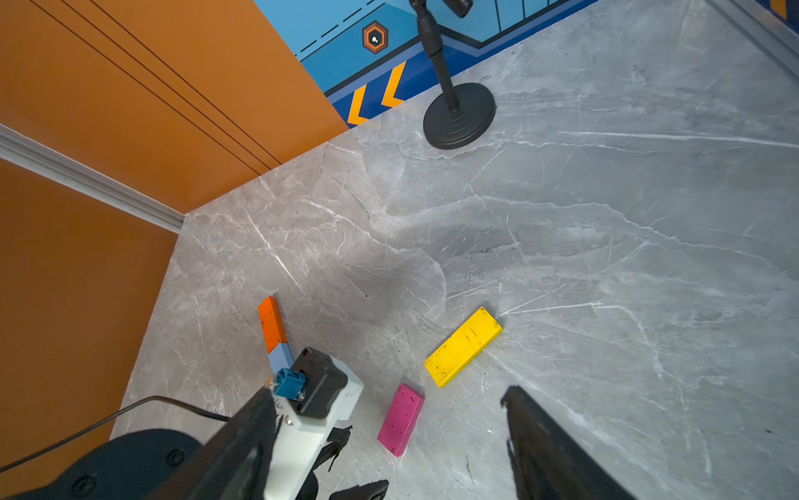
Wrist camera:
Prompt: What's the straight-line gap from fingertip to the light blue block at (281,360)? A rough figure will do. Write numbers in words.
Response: fifteen inches

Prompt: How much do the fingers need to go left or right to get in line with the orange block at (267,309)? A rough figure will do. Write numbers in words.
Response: eight inches left

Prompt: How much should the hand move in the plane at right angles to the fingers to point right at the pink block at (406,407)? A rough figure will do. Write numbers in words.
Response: one inch right, then eight inches down

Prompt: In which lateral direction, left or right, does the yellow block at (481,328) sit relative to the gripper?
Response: right

